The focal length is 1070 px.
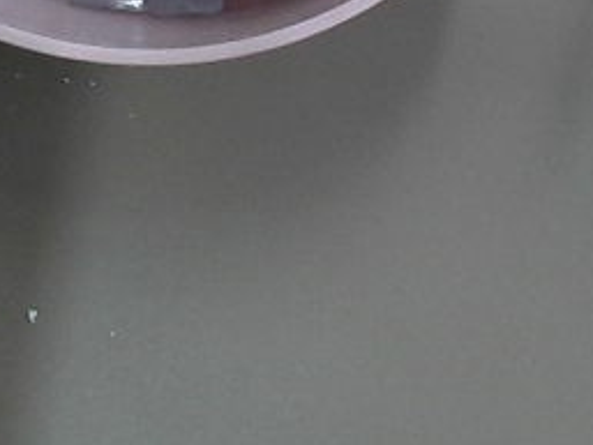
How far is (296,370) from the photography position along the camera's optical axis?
1.127 ft

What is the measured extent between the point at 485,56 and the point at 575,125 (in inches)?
1.46

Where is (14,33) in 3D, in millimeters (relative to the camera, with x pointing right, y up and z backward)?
(-62, 42, -236)

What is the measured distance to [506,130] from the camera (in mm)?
339

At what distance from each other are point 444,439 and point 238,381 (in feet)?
0.228

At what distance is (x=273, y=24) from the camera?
247mm

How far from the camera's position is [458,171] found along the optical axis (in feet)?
1.115

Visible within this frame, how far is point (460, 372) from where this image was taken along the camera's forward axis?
1.137 feet

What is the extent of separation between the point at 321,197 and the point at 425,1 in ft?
0.230

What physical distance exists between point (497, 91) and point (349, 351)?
0.096m

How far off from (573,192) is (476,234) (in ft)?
0.113

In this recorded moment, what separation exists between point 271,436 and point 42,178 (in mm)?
109

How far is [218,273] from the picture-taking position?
0.339 metres

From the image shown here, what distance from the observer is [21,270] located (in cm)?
33.6

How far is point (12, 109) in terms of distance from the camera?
0.331 m

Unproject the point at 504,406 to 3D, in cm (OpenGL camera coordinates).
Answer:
(6.8, -6.0, -34.8)

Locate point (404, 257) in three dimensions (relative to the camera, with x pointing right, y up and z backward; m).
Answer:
(0.035, -0.011, -0.342)

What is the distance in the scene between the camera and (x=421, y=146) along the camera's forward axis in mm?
338
